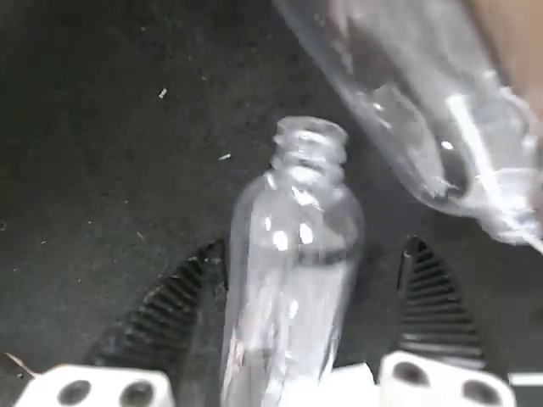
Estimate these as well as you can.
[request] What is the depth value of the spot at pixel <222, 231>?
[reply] roughly 0.149 m
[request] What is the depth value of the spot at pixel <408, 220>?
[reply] roughly 0.144 m
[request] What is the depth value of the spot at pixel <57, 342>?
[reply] roughly 0.178 m
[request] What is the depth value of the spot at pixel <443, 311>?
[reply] roughly 0.095 m
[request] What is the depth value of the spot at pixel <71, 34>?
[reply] roughly 0.121 m
